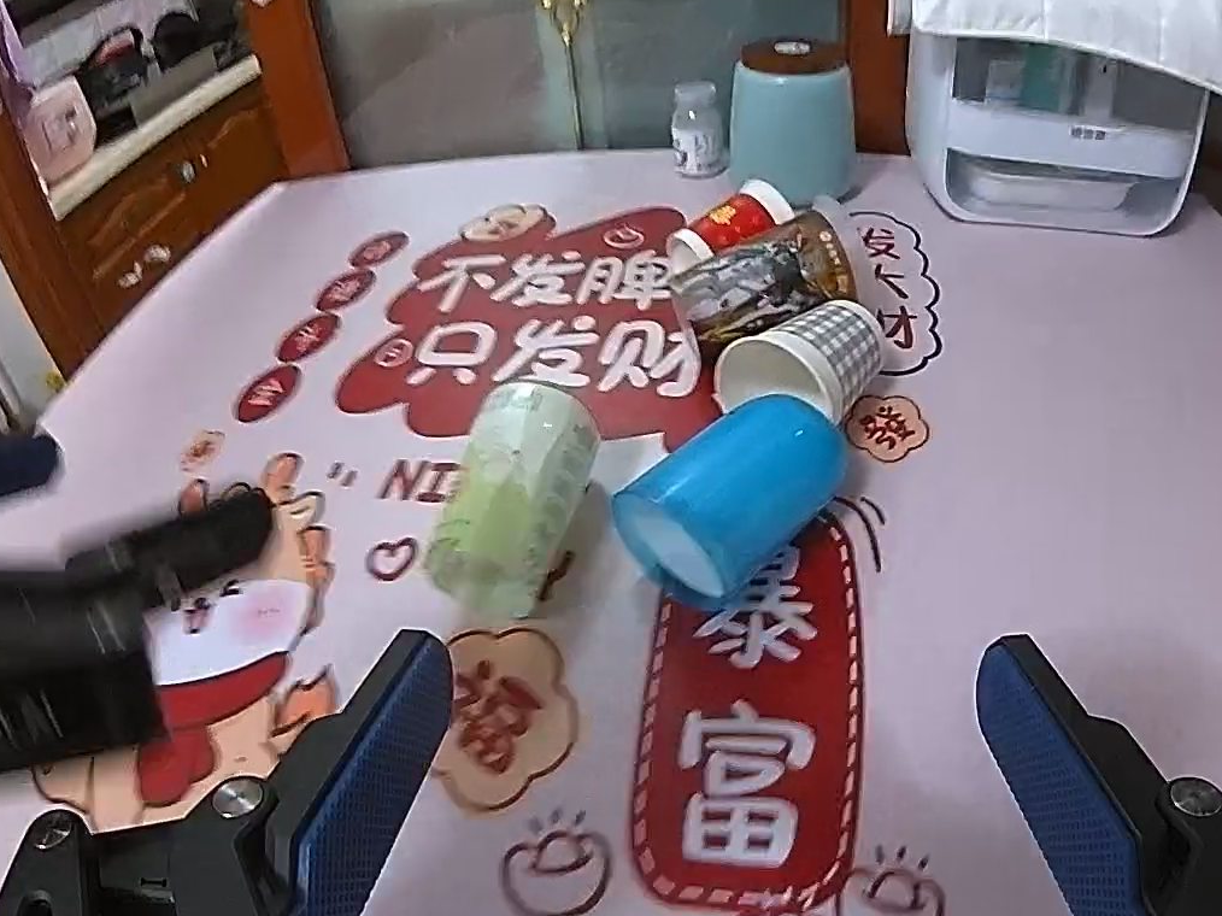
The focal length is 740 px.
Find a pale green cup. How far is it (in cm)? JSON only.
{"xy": [512, 497], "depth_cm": 32.6}
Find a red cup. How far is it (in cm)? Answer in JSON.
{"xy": [730, 219], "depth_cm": 49.5}
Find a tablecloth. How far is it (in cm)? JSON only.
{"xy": [1164, 468], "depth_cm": 39.2}
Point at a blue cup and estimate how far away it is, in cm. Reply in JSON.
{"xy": [738, 493], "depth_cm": 32.1}
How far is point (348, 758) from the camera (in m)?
0.084
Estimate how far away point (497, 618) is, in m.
0.345
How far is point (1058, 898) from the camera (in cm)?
23.4
